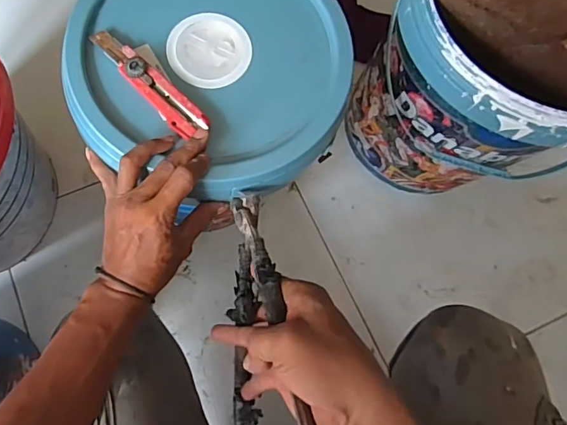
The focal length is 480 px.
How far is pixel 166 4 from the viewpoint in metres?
0.500

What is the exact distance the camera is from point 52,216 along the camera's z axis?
764mm

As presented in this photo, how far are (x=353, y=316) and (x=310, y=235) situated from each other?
5.56 inches

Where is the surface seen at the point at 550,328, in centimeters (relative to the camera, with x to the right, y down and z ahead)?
(41.0, 17.4, 88.7)

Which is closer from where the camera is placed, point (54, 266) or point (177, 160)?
point (177, 160)

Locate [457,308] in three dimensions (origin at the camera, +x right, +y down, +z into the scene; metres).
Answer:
(0.186, 0.101, 0.598)

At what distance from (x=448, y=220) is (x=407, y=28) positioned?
0.409 meters

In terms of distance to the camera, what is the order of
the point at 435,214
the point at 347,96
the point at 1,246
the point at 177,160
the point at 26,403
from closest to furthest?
1. the point at 26,403
2. the point at 177,160
3. the point at 347,96
4. the point at 1,246
5. the point at 435,214

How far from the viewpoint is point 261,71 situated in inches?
19.90

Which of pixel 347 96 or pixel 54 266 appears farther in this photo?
pixel 54 266

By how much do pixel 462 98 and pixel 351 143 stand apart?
0.331 metres

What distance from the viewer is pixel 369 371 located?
355 mm

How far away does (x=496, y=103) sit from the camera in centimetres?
55.3

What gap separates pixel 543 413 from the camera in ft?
1.768

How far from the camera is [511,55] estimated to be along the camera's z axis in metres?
0.593

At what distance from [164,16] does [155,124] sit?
0.435 ft

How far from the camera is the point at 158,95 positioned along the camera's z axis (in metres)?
0.466

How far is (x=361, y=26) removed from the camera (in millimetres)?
878

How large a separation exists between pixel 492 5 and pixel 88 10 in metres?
0.424

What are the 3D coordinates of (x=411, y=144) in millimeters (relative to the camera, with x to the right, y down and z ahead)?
(179, -104, 740)

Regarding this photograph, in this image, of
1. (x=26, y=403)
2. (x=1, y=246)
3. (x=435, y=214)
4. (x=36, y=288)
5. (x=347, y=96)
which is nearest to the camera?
(x=26, y=403)

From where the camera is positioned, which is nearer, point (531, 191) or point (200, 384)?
point (200, 384)

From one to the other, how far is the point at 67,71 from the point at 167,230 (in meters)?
0.194
